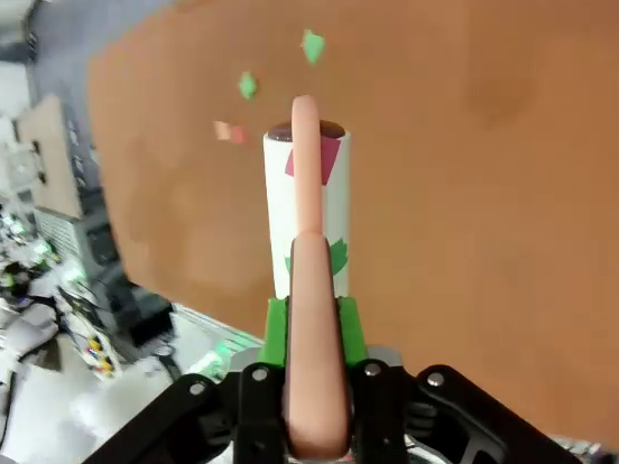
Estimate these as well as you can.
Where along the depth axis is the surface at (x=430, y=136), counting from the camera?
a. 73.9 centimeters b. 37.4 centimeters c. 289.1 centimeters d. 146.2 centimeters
b.

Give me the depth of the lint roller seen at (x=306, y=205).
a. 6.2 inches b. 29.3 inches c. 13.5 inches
a.

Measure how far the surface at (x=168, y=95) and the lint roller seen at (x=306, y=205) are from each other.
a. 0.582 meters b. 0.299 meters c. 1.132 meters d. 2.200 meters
a.

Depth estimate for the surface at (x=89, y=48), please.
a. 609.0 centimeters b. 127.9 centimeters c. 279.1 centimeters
c.

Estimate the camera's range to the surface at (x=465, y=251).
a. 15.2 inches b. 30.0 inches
a.

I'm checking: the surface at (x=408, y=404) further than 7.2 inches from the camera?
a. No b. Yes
a.

